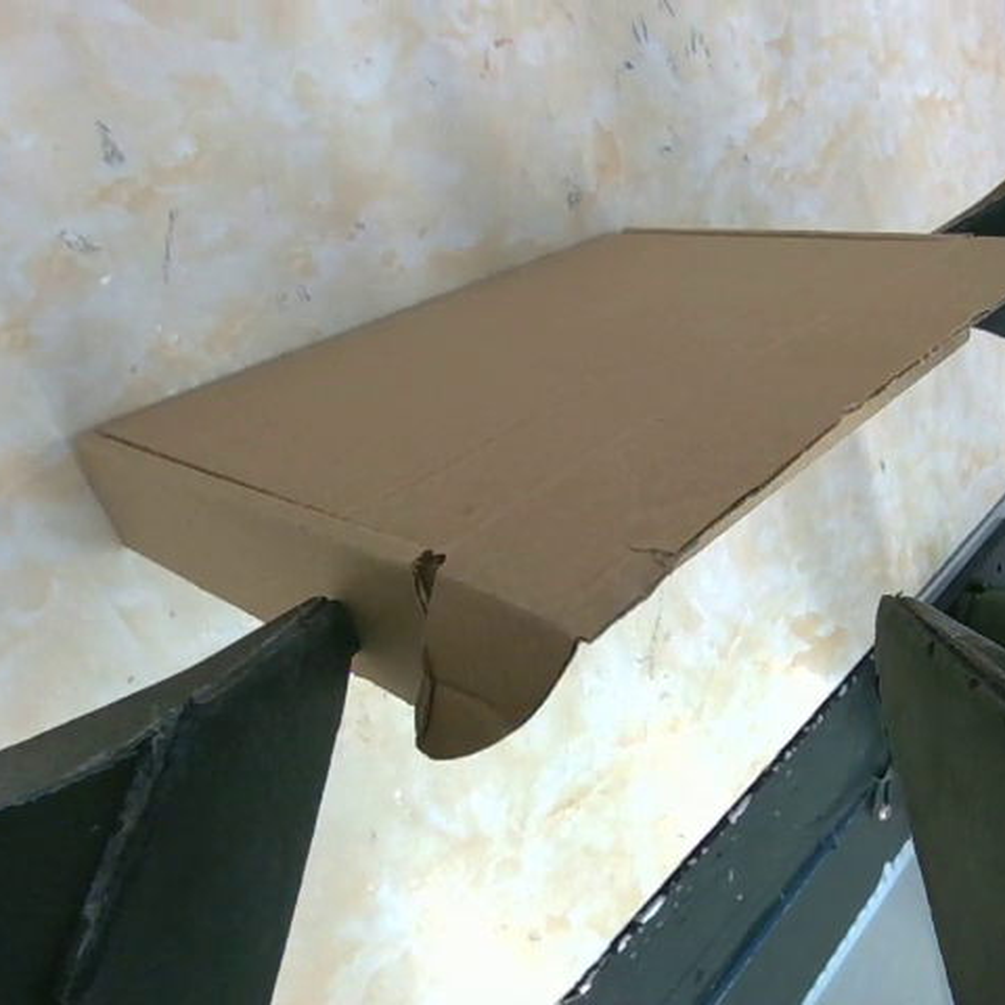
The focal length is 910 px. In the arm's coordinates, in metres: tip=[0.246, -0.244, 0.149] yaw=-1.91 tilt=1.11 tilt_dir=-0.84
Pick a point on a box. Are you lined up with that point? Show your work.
Box: pixel (463, 470)
Where the gripper would land if it went straight down: (267, 587)
Gap right in the image ≈ -0.014 m (measured parallel to the ground, though from here the point appears right of the landing spot)
Gap up in the image ≈ 0.026 m
Image right, in the arm's axes = (cos(yaw), sin(yaw)) = (cos(-1.91), sin(-1.91)) = (-0.333, -0.943)
Image up, in the arm's axes = (-sin(yaw), cos(yaw)) = (0.943, -0.333)
Move = gap right × image right + gap up × image up = -0.014 × (-0.333, -0.943) + 0.026 × (0.943, -0.333) = (0.029, 0.005) m
Target = tip + move = (0.246, -0.244) + (0.029, 0.005) = (0.275, -0.239) m
Distance to move = √(0.029² + 0.005²) = 0.029 m
Lined up (within 0.02 m)? 0.029 ≥ 0.02, so no
